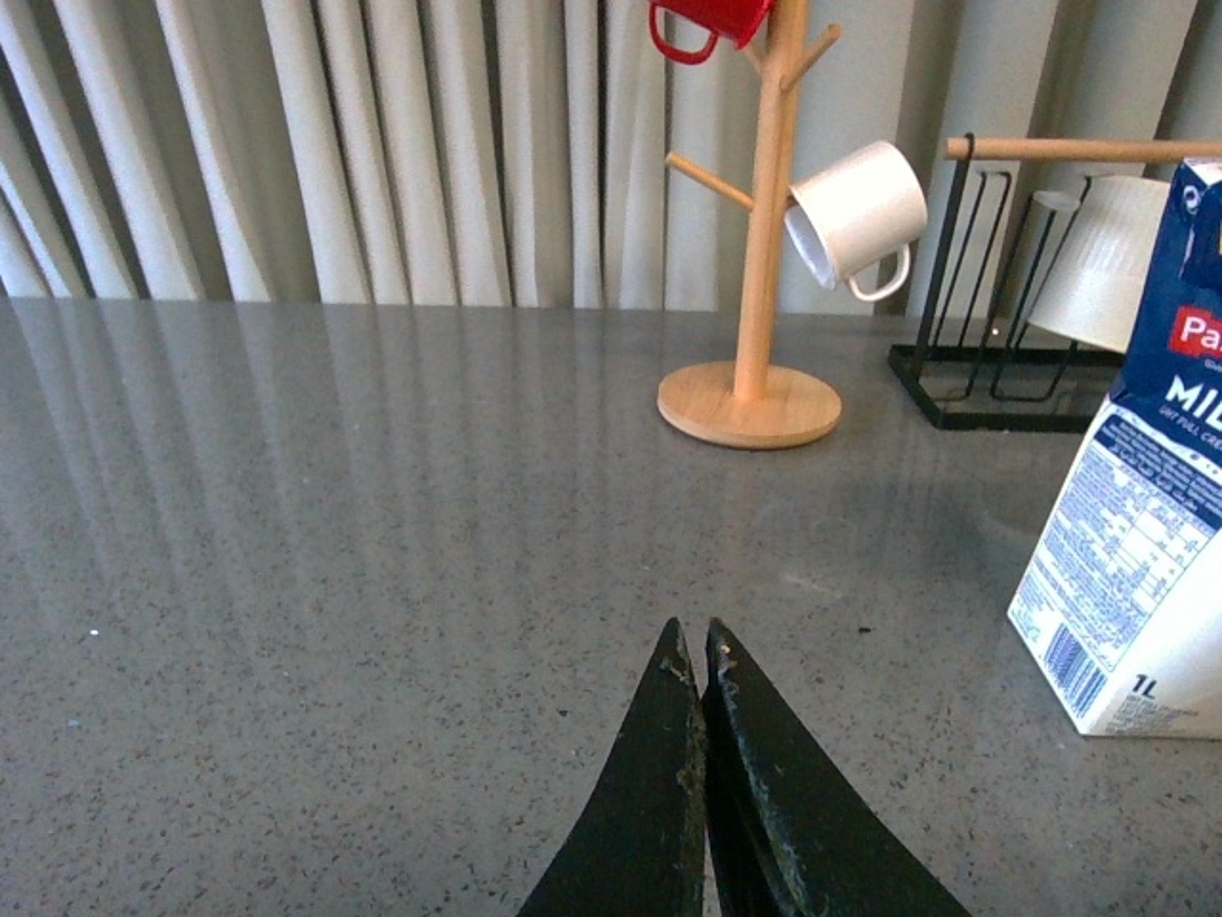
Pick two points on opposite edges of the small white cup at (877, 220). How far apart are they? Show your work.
True size: about 8.7 cm
Edge pixels: (800, 259), (925, 197)
Size in the image = sqrt((925 - 800)^2 + (259 - 197)^2) = 140 px
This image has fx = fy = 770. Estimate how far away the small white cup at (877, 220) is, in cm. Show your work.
Depth = focal length * true size / size in the image = 770 * 8.7 / 140 = 47.8 cm
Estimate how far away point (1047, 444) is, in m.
0.502
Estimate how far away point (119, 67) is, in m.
0.656
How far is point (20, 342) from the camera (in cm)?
65.7
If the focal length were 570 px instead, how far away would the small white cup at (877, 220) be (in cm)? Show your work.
Depth = focal length * true size / size in the image = 570 * 8.7 / 140 = 35.4 cm
